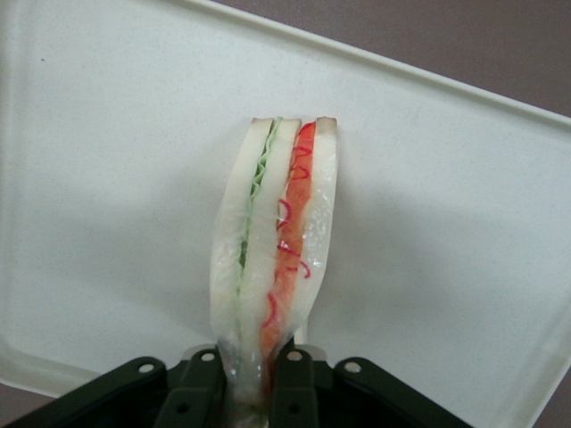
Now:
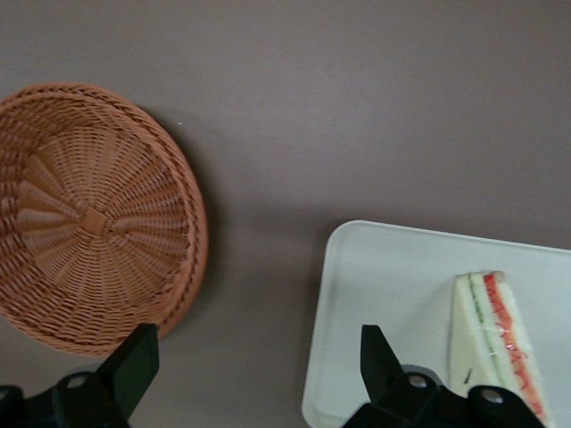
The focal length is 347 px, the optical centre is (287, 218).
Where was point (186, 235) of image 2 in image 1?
out of view
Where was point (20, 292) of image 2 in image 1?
out of view
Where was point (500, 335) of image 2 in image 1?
[277, 222]
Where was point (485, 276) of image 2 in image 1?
[304, 125]
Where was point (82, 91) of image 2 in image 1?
out of view
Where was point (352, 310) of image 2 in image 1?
[59, 167]
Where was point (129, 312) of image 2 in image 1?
out of view
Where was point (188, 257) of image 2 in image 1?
out of view
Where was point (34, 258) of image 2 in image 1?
out of view
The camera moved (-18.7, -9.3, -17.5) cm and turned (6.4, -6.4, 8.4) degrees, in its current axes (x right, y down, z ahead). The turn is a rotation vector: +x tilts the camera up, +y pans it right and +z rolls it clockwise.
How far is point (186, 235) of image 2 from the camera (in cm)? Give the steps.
Same point in image 1: out of view, so can't triangulate
Estimated depth ≈ 38.8 cm
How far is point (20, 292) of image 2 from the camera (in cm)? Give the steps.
Same point in image 1: out of view, so can't triangulate
Estimated depth ≈ 40.4 cm
